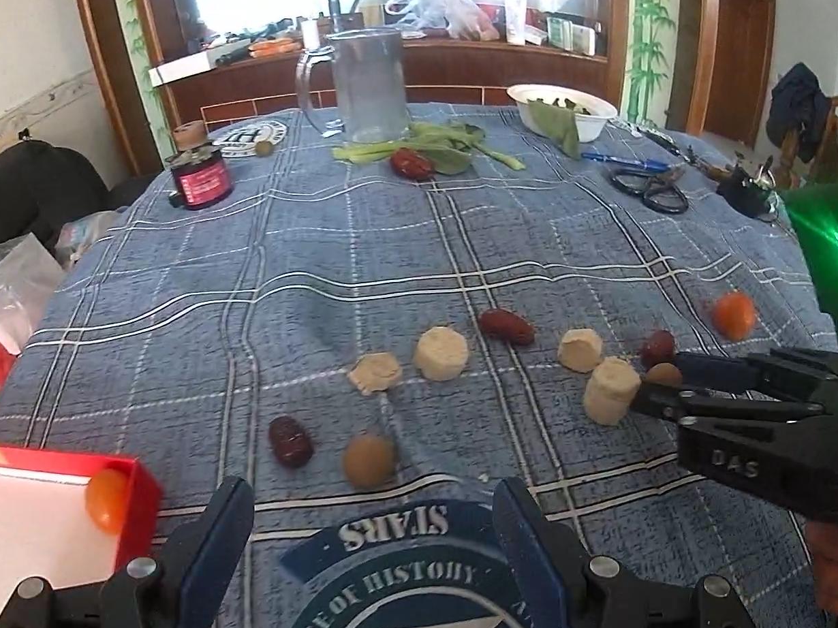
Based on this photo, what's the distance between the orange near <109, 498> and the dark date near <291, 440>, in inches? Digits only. 3.6
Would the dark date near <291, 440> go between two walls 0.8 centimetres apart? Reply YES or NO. NO
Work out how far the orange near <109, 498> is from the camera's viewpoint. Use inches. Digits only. 6.1
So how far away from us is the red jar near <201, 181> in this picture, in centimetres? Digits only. 37.3
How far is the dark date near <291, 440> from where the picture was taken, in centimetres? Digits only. 19.0
